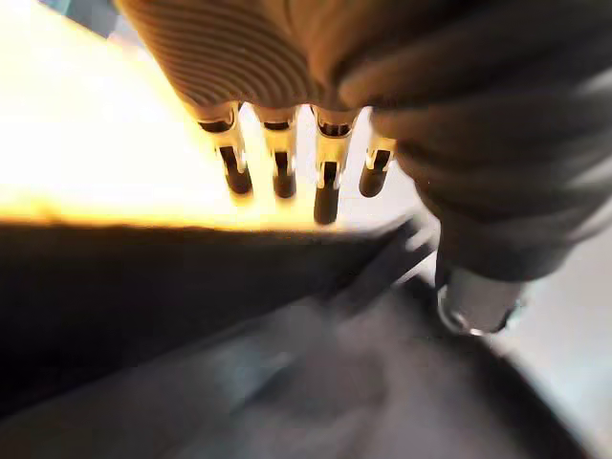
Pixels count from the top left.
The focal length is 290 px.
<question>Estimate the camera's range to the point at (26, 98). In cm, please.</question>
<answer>roughly 13.0 cm</answer>
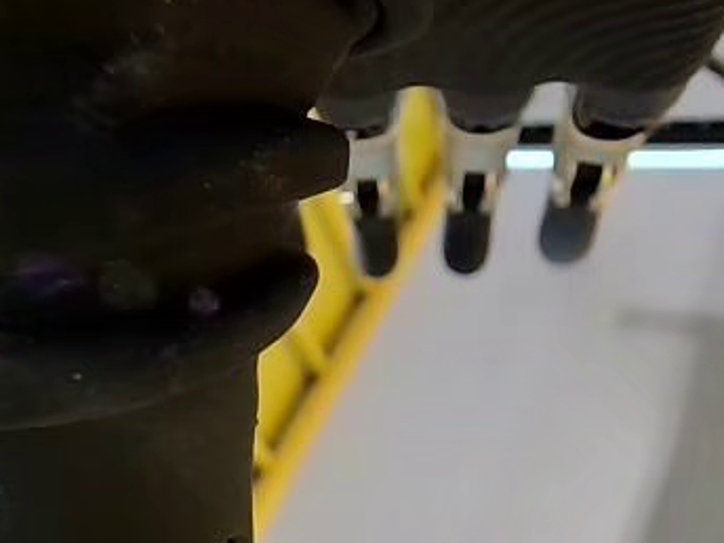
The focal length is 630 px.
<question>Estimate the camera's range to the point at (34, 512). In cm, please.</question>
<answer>roughly 6.3 cm</answer>
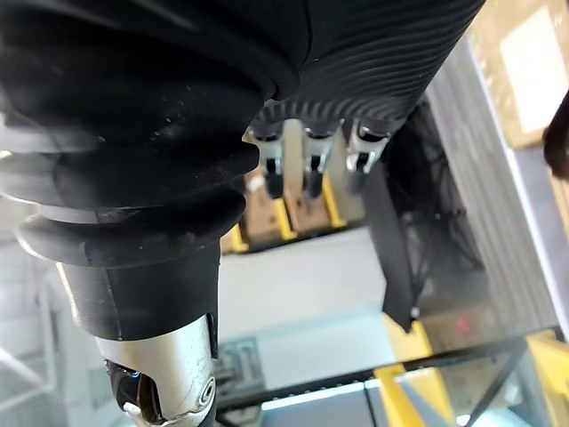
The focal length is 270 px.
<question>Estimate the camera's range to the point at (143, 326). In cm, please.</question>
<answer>roughly 6.9 cm</answer>
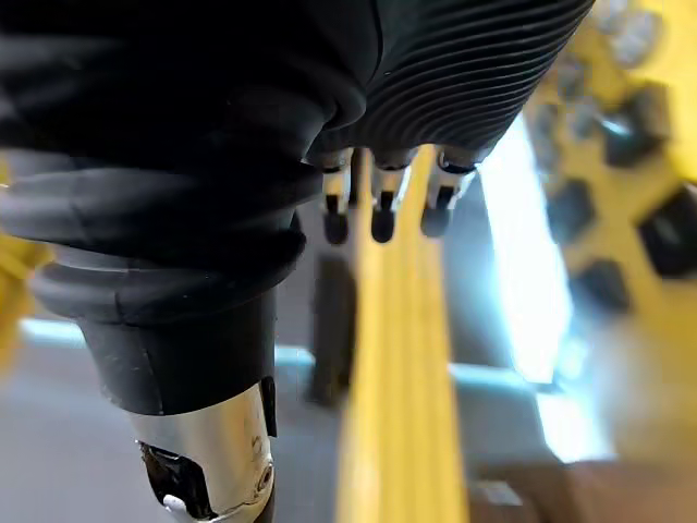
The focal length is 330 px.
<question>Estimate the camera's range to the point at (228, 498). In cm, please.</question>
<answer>roughly 9.0 cm</answer>
